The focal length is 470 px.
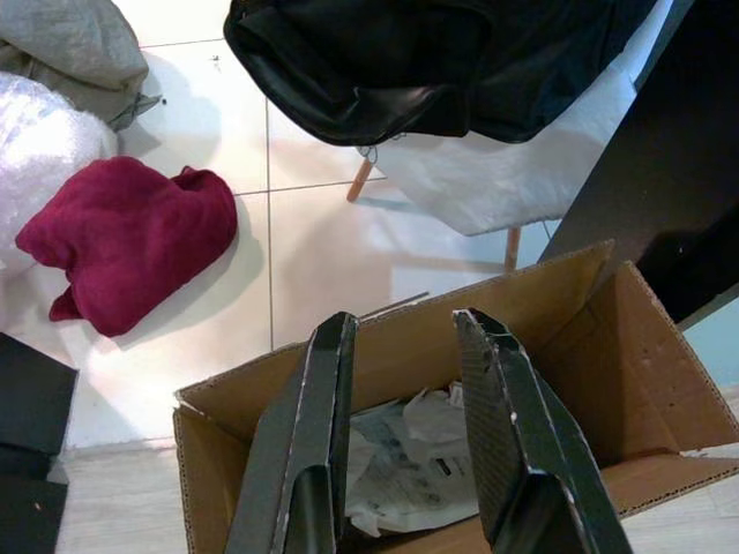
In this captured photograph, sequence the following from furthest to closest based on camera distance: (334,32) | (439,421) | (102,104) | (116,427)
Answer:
(102,104) → (116,427) → (439,421) → (334,32)

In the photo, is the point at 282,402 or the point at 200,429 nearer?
the point at 282,402

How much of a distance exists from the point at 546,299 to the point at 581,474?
45.7 cm

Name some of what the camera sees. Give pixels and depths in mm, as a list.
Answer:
- red cloth (128,237): 806 mm

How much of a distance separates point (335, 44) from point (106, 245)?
1.771 ft

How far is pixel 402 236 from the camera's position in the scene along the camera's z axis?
0.976 metres

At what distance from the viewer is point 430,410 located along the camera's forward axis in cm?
66.1

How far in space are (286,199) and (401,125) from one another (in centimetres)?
57.6

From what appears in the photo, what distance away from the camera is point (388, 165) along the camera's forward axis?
71.3cm

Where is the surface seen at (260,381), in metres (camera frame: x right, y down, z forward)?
(-0.106, 0.097, 0.426)

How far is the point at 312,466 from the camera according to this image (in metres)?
0.065

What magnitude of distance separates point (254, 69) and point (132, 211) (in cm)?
39.8

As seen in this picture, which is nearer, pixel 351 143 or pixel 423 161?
pixel 351 143

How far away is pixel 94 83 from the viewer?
980 millimetres

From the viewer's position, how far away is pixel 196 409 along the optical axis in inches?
16.24

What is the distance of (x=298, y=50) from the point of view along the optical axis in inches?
21.20

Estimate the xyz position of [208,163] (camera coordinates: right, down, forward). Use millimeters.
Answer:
(-385, -255, 1066)

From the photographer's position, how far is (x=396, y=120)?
49.1 centimetres
